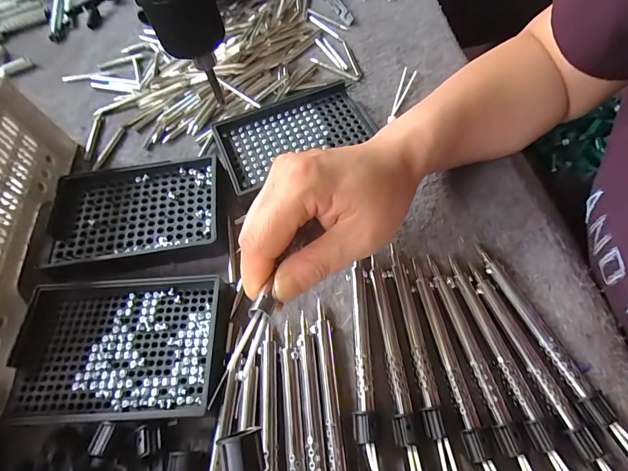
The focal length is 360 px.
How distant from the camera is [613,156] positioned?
250mm

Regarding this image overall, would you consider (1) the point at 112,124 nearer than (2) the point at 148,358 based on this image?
No

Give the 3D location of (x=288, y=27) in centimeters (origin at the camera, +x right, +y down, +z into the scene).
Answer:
(-3.1, -25.2, 42.2)

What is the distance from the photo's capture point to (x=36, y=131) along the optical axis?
32.1cm

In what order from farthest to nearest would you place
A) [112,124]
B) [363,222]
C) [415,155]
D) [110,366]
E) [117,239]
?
[112,124], [117,239], [110,366], [415,155], [363,222]

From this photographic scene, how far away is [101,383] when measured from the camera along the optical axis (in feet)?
0.79

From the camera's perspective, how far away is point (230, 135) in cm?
33.6

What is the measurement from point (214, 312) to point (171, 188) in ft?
0.40

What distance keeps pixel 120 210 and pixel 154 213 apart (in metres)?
0.03

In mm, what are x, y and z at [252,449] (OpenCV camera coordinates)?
(-25, 87, 149)

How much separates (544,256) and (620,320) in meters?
0.07

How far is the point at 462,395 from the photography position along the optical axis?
22.2 cm

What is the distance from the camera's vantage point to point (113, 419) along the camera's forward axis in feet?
0.73

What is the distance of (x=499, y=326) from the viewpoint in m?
0.25

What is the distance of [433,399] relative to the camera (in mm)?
221

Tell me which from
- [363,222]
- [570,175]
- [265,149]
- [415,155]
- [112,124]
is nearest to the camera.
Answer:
[363,222]

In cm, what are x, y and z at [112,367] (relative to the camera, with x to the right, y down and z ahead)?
(-13.5, 8.8, 24.6)

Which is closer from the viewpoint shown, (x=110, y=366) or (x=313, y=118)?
(x=110, y=366)

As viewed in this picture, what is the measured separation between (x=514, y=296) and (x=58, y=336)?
32.6cm

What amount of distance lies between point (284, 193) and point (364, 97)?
0.23 m

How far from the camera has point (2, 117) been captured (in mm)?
285

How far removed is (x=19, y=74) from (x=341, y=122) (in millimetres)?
390

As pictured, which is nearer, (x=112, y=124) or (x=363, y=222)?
(x=363, y=222)
